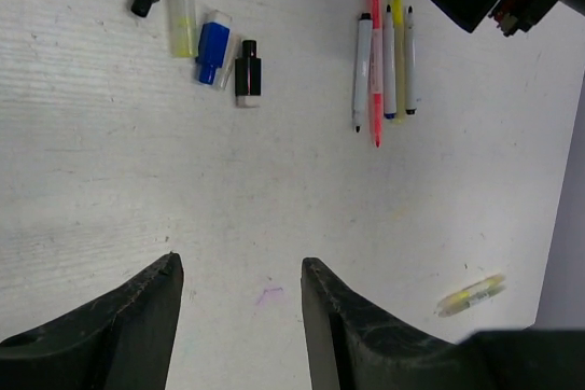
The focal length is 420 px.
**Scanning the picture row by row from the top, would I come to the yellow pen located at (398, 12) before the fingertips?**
Yes.

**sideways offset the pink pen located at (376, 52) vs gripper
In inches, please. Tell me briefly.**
3.9 inches right to line up with the pink pen located at (376, 52).

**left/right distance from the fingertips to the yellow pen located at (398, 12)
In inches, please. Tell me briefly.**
It's 4.6 inches right.

